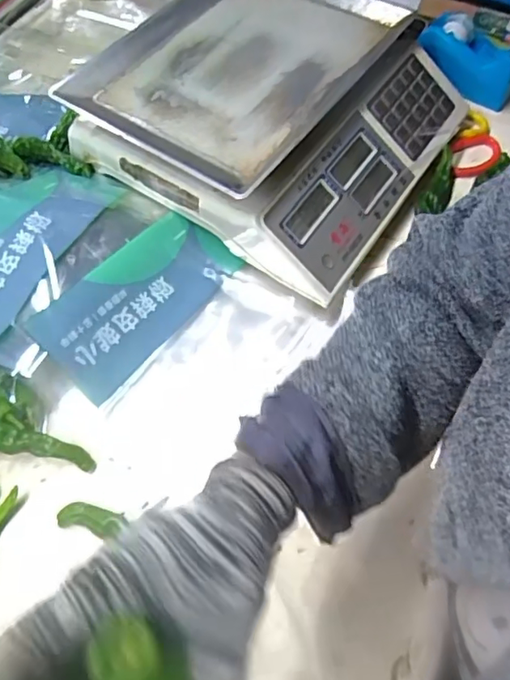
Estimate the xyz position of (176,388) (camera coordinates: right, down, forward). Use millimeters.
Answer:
(-76, 44, 559)

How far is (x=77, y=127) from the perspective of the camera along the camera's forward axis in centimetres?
59.4

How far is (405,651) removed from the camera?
0.462 metres

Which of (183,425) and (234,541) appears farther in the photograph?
(183,425)

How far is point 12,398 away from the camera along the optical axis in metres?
0.513

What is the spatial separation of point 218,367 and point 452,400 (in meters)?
0.275

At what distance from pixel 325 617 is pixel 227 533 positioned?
0.259m

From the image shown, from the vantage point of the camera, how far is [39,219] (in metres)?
0.555

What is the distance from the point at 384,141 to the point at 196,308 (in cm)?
27.6

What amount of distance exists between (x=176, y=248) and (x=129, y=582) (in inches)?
15.95

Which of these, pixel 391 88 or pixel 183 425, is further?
pixel 391 88

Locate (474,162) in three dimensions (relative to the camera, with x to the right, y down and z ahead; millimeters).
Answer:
(273, -222, 680)

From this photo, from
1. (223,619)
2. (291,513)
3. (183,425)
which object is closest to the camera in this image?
(223,619)

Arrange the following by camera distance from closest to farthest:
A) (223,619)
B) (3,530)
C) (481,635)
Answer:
(223,619), (481,635), (3,530)

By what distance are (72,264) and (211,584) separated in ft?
1.273

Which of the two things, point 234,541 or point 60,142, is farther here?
point 60,142

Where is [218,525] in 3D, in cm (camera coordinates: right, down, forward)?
(-1.6, 8.1, 26.7)

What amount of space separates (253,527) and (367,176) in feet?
1.416

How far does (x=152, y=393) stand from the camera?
55.3cm

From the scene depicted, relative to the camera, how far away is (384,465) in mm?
312

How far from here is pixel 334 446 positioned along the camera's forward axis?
0.979ft

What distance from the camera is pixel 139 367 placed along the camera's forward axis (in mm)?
551

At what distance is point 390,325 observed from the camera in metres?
0.341
